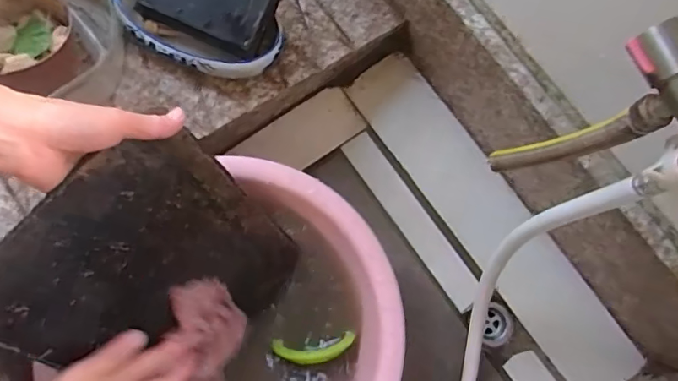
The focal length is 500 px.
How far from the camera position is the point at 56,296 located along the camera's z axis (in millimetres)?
388

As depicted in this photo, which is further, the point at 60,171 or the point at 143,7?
the point at 143,7

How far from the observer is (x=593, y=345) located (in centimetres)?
59.5

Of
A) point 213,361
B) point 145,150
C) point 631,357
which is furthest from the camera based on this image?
point 631,357

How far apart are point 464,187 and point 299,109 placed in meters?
0.24

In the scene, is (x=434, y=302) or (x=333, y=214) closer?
(x=333, y=214)

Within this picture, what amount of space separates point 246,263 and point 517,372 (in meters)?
0.35

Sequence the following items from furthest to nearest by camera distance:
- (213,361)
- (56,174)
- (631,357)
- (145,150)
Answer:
(631,357) > (213,361) > (145,150) > (56,174)

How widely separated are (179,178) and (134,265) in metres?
0.09

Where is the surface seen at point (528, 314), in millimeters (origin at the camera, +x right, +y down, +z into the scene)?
(230, 151, 606)

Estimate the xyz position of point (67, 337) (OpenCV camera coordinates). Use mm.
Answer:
(-225, 122, 406)

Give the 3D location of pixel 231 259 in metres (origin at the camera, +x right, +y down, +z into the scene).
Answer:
(-0.108, 0.070, 0.498)

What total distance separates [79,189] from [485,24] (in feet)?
1.25

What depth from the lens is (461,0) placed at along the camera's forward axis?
475 millimetres

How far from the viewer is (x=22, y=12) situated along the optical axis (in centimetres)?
47.5

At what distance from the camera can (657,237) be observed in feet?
1.42

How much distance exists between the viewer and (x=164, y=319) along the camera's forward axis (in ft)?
1.50

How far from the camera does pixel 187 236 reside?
453 millimetres

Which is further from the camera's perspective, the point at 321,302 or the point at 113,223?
the point at 321,302

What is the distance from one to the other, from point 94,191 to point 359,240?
254mm

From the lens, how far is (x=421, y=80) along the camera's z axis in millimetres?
661

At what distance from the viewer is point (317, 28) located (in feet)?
1.92

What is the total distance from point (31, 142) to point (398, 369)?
36.7cm
